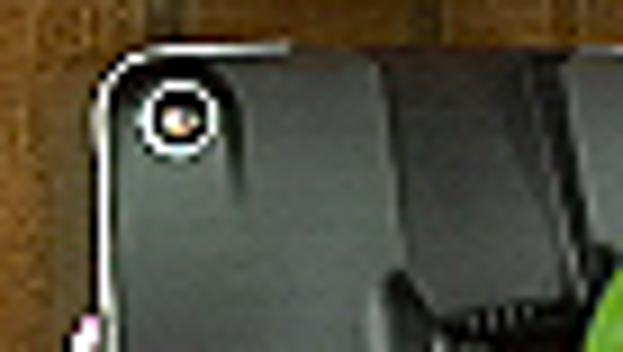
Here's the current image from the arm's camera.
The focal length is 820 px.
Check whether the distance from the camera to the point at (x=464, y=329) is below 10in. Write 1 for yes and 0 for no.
0
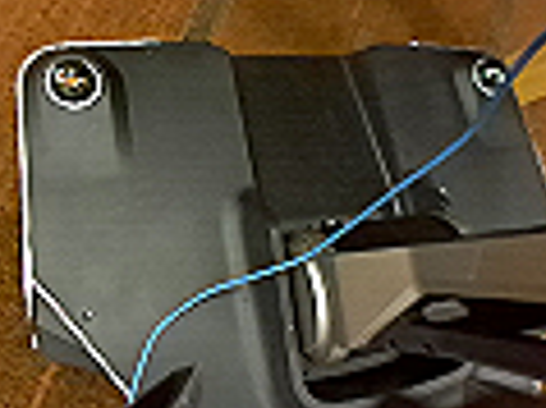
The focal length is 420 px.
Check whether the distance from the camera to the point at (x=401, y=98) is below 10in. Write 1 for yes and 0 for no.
0
